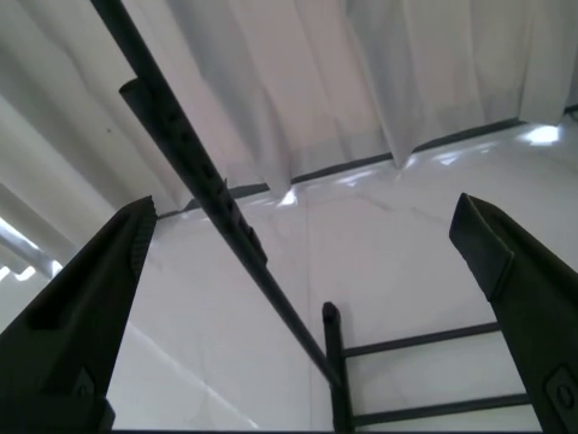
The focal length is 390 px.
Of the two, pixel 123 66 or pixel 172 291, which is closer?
pixel 123 66

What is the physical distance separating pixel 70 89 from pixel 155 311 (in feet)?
2.256

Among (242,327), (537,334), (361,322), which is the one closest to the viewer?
(537,334)

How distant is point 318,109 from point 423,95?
30.5 centimetres

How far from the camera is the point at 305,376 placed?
879 millimetres

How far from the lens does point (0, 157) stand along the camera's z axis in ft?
3.633

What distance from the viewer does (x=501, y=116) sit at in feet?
3.813

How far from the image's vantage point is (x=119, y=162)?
1270 mm

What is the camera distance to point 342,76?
111.1 cm

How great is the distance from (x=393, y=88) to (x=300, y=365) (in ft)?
2.544

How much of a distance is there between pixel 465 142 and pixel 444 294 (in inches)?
20.52

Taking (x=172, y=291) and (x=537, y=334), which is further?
(x=172, y=291)

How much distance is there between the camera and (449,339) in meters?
0.829

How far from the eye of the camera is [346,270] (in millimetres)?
1035

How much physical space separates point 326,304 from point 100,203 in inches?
31.89

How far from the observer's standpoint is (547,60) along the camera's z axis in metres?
1.019

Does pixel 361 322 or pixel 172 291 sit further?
pixel 172 291

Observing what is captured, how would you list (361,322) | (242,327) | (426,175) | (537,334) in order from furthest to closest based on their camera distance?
(426,175)
(242,327)
(361,322)
(537,334)

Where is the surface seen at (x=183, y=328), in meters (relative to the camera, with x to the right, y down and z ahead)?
(-0.296, 0.313, 1.084)

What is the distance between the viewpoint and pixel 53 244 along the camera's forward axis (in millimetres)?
1375

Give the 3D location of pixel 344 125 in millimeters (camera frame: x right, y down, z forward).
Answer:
(172, -281, 1221)

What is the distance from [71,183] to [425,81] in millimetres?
1101

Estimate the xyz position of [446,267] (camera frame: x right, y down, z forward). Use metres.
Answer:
(0.374, 0.120, 0.948)
